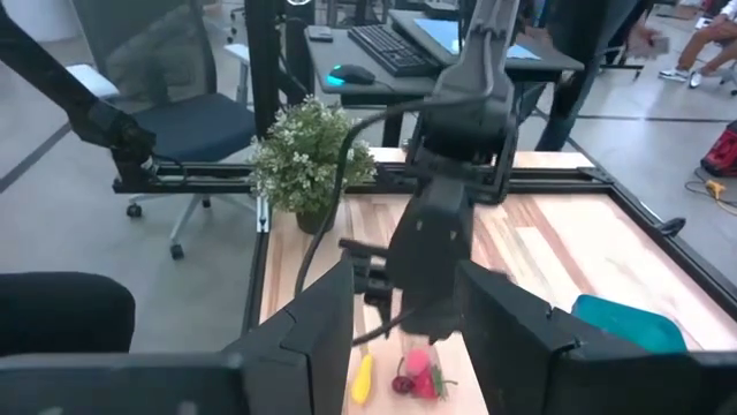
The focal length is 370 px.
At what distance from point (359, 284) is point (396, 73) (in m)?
0.878

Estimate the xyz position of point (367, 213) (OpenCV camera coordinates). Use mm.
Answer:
(-3, 7, 701)

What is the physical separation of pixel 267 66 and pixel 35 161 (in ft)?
7.974

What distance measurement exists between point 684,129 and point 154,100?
4329mm

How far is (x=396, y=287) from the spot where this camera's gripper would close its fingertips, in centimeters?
17.5

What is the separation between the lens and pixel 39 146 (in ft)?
7.577

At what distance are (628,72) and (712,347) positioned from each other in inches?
210.92

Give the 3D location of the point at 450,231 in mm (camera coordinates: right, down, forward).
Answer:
(54, 14, 249)

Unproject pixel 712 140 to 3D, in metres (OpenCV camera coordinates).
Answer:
(3.087, -0.631, 3.329)

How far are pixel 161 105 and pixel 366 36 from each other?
1.025m

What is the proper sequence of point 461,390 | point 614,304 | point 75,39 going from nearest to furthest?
point 461,390 < point 614,304 < point 75,39

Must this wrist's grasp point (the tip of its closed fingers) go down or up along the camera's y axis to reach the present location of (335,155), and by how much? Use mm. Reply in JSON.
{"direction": "up", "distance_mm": 96}

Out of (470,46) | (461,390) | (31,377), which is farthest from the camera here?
(461,390)

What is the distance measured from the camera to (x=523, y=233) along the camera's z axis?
0.699 meters

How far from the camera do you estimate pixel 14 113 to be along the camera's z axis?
2603 mm

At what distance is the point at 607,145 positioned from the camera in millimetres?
3075

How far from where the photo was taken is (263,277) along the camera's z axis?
561mm

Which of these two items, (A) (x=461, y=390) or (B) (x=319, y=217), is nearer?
(A) (x=461, y=390)

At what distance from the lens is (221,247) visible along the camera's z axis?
70.02 inches

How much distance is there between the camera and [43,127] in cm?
248.4

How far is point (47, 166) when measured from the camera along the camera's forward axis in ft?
7.086

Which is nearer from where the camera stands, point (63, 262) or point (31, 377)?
point (31, 377)

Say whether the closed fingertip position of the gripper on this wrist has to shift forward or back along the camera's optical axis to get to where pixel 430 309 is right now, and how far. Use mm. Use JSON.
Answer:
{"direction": "forward", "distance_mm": 180}

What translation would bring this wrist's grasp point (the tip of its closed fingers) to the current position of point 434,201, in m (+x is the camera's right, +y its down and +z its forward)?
(0.033, -0.025, 0.141)

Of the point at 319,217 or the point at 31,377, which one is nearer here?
the point at 31,377

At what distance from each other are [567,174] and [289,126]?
2.160ft

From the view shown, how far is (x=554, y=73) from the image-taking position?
3.725 feet
